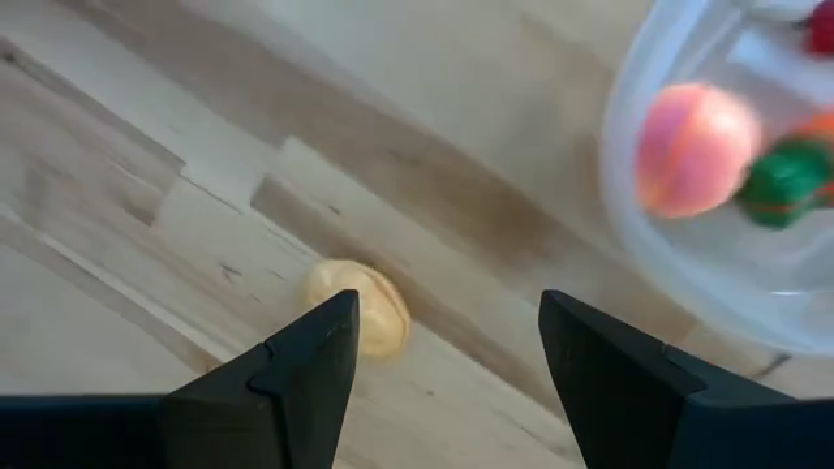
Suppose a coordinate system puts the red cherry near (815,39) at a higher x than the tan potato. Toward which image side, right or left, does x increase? right
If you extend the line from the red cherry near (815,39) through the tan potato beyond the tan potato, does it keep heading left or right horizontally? left
